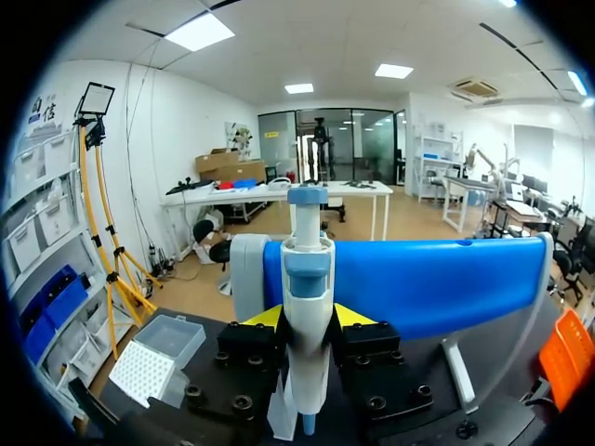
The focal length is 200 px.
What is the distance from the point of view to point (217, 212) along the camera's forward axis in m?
2.741

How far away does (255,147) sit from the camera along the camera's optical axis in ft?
16.451

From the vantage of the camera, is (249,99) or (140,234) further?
(249,99)

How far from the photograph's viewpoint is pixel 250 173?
290.0 cm

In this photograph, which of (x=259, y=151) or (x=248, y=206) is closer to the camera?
(x=248, y=206)

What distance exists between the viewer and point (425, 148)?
3.549 m

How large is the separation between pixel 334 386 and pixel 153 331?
1.232 ft

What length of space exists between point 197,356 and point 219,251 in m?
1.342

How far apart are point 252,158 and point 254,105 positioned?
1.670 m

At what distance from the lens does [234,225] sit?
3047 millimetres

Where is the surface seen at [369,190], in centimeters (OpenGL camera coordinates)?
(50.3, 34.1, -153.2)

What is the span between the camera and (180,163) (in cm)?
229.3

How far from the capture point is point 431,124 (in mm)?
3300

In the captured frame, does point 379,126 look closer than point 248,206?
No

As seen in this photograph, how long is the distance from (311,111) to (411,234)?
173.23 inches

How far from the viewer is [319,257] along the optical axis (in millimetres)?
84

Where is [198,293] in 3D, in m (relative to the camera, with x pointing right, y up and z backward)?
(-1.000, -0.554, -1.554)

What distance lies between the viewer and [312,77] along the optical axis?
10.033ft

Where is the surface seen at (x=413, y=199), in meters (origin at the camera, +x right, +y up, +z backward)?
(2.336, 0.743, -3.898)

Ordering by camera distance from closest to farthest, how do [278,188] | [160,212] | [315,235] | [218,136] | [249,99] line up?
1. [315,235]
2. [278,188]
3. [160,212]
4. [218,136]
5. [249,99]

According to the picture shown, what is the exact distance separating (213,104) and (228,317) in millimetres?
3609

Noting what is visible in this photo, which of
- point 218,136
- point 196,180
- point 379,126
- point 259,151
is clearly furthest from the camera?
point 259,151

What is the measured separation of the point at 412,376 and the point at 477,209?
16.432ft
